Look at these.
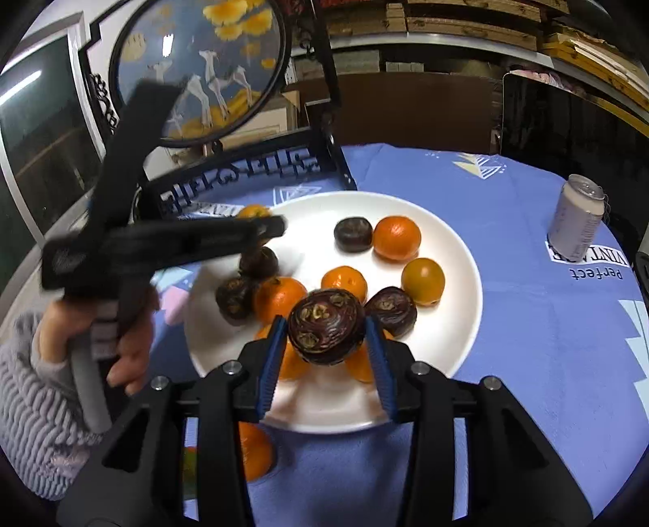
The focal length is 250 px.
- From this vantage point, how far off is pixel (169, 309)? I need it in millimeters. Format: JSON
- {"value_mm": 245}
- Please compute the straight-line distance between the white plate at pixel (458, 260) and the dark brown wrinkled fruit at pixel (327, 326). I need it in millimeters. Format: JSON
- {"value_mm": 148}
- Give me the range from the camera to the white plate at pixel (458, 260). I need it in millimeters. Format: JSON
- {"value_mm": 196}
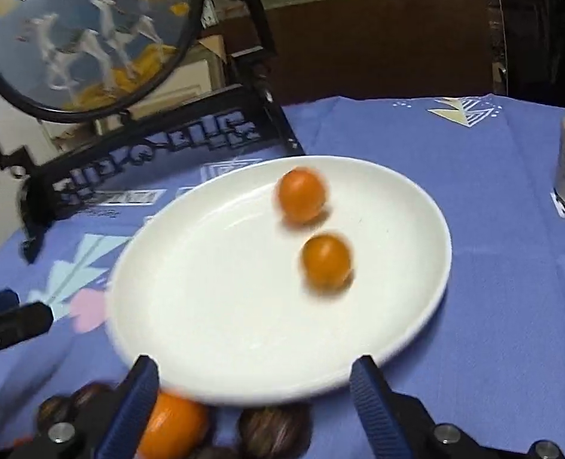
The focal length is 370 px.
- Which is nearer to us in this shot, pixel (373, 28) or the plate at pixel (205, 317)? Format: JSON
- {"value": "plate at pixel (205, 317)"}
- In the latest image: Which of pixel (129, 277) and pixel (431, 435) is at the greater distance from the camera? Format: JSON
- {"value": "pixel (129, 277)"}
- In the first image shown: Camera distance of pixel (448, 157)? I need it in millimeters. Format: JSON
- {"value_mm": 400}
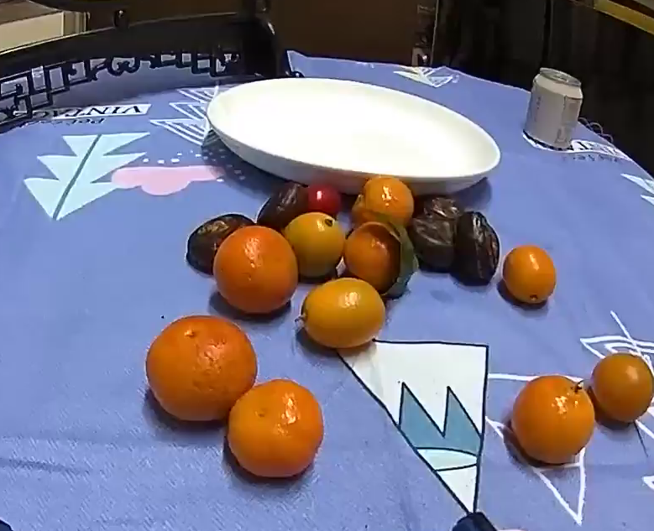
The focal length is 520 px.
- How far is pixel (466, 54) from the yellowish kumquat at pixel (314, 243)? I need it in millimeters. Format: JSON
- {"value_mm": 1130}
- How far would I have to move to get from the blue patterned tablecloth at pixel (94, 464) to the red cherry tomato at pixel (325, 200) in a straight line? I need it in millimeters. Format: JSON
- {"value_mm": 220}
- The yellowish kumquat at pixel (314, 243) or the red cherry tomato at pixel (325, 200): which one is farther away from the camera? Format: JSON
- {"value": "red cherry tomato"}
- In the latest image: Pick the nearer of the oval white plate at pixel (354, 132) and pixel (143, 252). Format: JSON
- {"value": "pixel (143, 252)"}
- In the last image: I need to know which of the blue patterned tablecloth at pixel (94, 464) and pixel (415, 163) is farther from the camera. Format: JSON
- {"value": "pixel (415, 163)"}
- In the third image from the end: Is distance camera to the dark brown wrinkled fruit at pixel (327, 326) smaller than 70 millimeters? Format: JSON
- {"value": false}
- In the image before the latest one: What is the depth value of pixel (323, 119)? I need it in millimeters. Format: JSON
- {"value_mm": 510}
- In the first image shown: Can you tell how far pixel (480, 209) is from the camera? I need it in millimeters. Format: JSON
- {"value_mm": 282}
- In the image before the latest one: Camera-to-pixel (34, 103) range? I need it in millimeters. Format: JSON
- {"value_mm": 375}
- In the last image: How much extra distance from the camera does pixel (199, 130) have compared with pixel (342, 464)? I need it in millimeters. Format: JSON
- {"value_mm": 275}
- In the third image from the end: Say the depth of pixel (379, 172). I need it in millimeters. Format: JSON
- {"value_mm": 390}
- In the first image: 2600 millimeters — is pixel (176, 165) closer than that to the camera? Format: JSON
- {"value": true}
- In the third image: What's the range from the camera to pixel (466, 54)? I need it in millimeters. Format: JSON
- {"value_mm": 1212}
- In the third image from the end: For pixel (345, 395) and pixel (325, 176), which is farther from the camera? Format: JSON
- {"value": "pixel (325, 176)"}
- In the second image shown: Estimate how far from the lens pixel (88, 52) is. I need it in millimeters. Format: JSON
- {"value_mm": 363}
